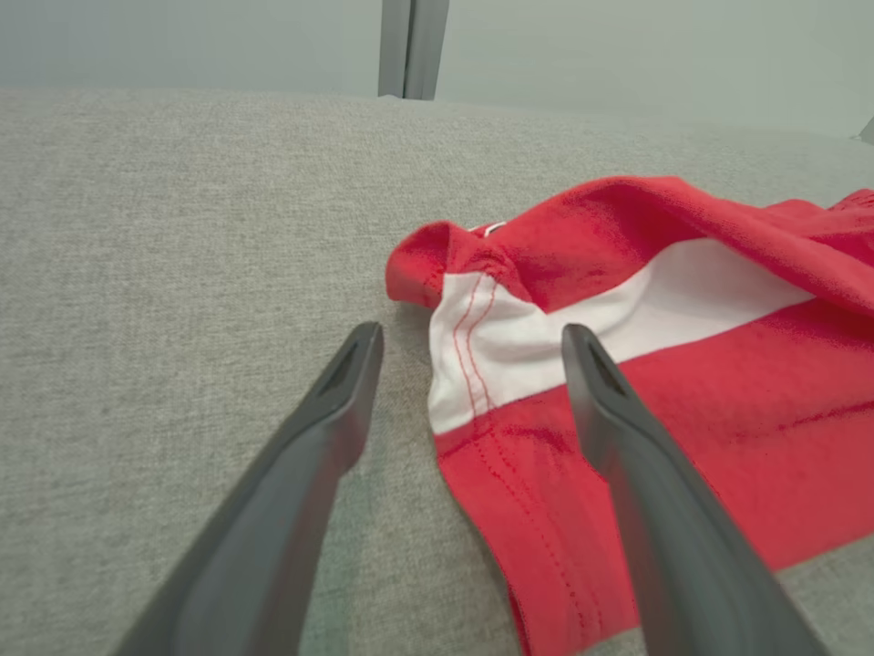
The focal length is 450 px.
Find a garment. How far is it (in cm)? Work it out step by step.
Position in the image: (817, 331)
Edges: (695, 189), (804, 558)
Size in the image = √((804 - 695)² + (558 - 189)²) = 385 px
Physical size ≈ 10.6 cm
Depth = focal length × physical size / size in the image = 450 × 10.6 / 385 = 12.4 cm
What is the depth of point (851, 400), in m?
0.128
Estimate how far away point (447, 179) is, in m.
0.218
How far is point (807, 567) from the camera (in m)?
0.125
